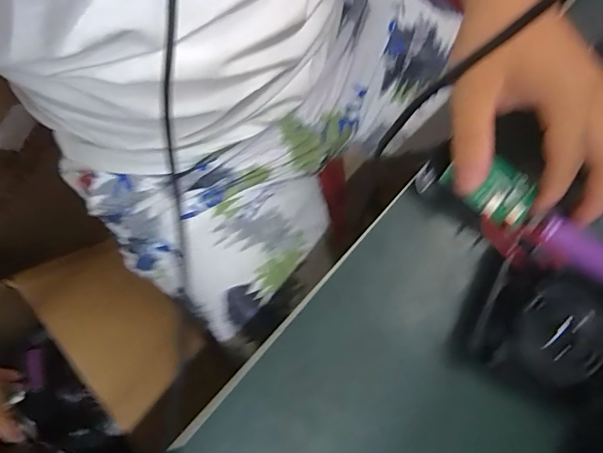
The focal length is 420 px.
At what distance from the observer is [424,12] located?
1.549 feet

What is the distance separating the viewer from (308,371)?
0.831 feet

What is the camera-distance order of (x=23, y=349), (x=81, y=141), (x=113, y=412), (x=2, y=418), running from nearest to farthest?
(x=81, y=141) → (x=2, y=418) → (x=113, y=412) → (x=23, y=349)

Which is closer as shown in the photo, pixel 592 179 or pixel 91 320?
pixel 592 179

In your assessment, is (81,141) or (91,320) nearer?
(81,141)

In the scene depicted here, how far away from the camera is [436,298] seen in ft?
0.857

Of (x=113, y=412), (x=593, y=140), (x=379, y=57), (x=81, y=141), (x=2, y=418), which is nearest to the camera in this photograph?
(x=593, y=140)

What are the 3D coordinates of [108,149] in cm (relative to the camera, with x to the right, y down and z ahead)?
(-18.2, -7.3, 40.9)

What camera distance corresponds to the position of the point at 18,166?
27.20 inches

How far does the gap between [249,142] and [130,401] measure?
18.76 inches

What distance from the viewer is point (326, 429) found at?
9.65 inches

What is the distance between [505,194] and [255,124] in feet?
0.771

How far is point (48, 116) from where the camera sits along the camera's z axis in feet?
1.407

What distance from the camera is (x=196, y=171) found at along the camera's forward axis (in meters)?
0.421

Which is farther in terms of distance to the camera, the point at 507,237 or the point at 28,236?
the point at 28,236

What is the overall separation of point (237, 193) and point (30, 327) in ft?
2.526

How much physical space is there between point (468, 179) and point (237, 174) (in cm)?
25.3

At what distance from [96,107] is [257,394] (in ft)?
0.849

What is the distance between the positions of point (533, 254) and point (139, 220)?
0.385m

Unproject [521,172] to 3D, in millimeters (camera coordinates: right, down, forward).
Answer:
(136, -33, 251)

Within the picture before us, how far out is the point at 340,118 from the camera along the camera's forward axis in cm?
46.2

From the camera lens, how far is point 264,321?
441mm

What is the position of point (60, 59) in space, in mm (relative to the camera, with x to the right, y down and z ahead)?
(-156, -108, 283)
